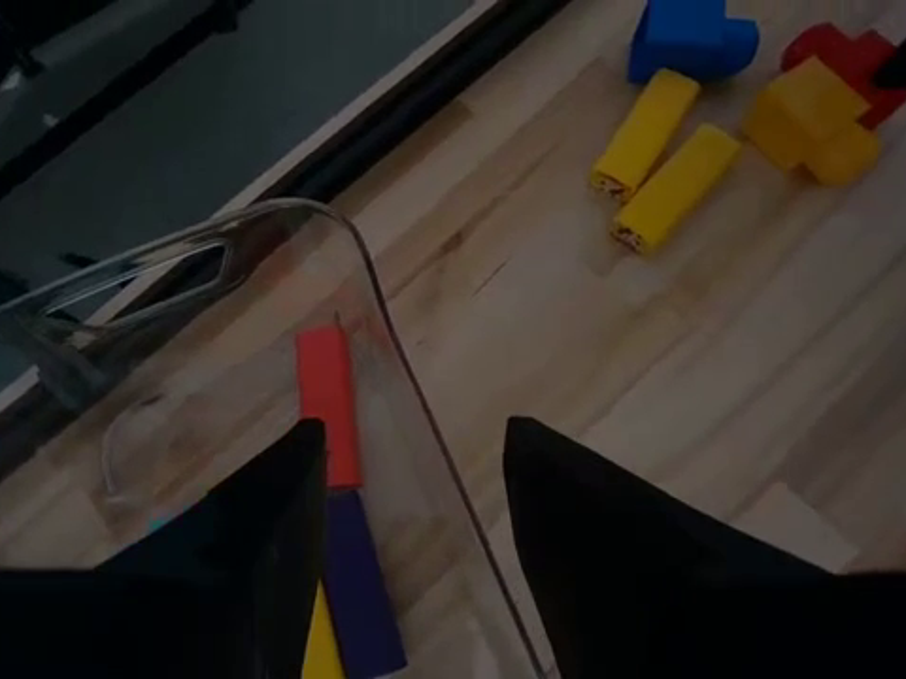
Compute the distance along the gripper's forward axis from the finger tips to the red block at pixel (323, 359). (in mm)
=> 176mm
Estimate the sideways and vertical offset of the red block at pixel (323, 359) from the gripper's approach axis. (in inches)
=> 1.3in left and 2.0in down
